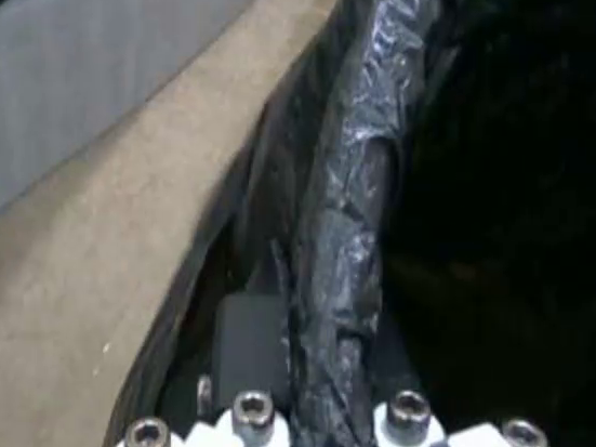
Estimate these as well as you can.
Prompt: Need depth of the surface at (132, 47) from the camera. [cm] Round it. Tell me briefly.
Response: The surface at (132, 47) lies at roughly 62 cm from the camera.

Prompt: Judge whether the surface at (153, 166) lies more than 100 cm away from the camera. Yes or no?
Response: No

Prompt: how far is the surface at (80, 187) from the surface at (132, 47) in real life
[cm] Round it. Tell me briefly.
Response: The surface at (132, 47) and the surface at (80, 187) sit about 14 cm from each other.

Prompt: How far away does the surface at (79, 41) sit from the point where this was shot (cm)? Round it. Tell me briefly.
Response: The camera sees the surface at (79, 41) at a depth of 54 cm.

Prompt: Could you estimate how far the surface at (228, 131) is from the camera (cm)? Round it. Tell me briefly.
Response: In this image, the depth of the surface at (228, 131) is roughly 72 cm.

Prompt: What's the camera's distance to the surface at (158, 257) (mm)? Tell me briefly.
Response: The range from the camera to the surface at (158, 257) is 583 mm.

